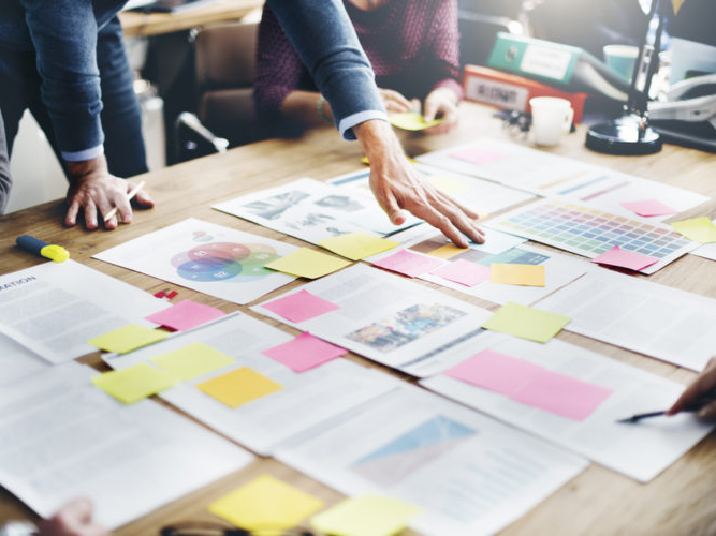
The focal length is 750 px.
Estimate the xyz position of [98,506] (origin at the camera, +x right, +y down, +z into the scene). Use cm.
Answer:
(-25, 23, 73)

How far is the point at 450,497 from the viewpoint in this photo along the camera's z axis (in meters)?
0.74

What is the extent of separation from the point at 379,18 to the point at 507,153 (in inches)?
25.4

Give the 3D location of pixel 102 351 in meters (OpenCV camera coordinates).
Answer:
(-0.34, 0.11, 1.00)

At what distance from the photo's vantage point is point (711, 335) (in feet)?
3.44

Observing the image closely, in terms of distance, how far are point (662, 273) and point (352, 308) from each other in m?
0.53

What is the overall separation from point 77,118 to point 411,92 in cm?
109

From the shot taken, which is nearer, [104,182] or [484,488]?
[484,488]

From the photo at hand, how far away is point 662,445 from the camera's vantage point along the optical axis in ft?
2.72

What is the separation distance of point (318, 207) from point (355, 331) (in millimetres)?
496

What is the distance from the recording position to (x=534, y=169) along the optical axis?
67.1 inches

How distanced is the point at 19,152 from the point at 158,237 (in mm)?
1920

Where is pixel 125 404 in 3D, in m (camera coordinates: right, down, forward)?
(-0.27, 0.16, 0.89)

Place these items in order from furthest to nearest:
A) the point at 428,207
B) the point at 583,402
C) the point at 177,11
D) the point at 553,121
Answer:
1. the point at 177,11
2. the point at 553,121
3. the point at 428,207
4. the point at 583,402

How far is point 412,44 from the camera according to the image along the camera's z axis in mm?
2216

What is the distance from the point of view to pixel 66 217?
4.69 feet

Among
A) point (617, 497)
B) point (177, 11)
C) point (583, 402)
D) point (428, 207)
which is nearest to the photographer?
point (617, 497)

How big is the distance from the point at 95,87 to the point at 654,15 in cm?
140

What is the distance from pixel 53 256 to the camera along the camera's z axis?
1.26 m

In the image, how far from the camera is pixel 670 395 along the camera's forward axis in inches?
36.0

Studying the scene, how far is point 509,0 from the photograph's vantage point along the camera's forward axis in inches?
107

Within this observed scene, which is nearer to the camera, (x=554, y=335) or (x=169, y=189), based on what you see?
(x=554, y=335)
